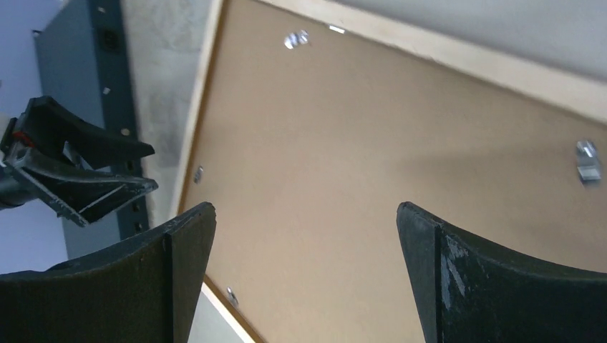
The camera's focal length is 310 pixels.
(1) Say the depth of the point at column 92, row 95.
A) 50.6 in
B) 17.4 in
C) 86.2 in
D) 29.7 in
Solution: B
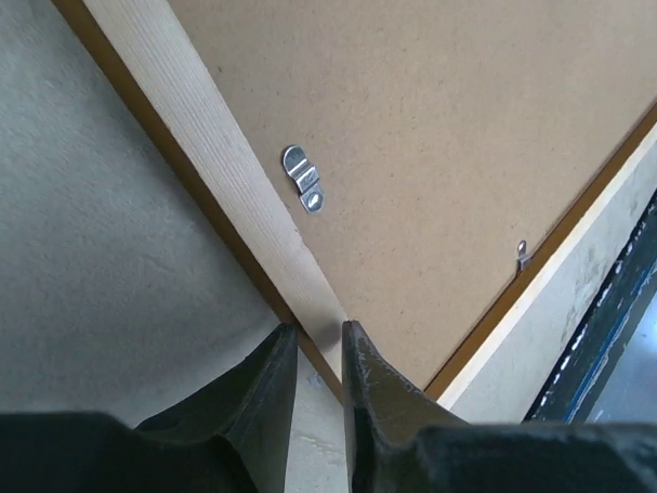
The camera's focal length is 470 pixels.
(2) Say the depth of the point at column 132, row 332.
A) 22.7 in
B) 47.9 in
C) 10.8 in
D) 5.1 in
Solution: D
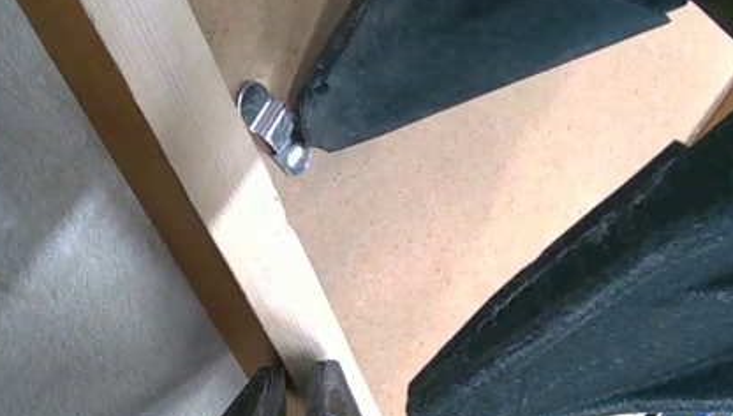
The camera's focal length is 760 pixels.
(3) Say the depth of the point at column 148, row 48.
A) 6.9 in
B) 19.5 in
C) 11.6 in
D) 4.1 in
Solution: D
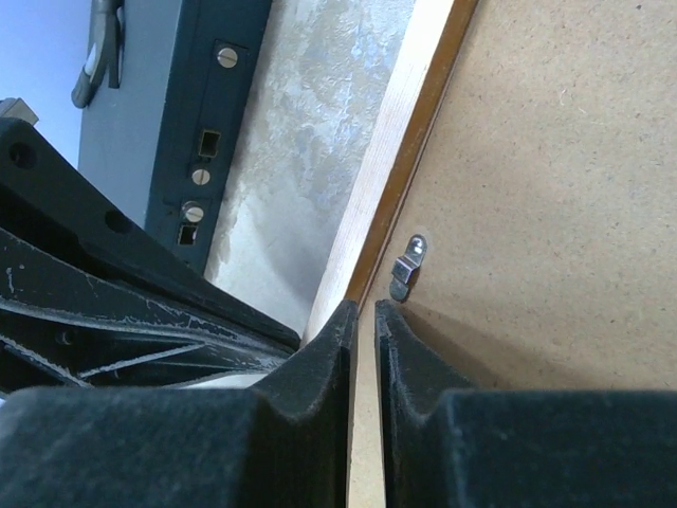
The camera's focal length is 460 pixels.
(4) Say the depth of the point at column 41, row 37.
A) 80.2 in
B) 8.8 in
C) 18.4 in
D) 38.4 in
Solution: C
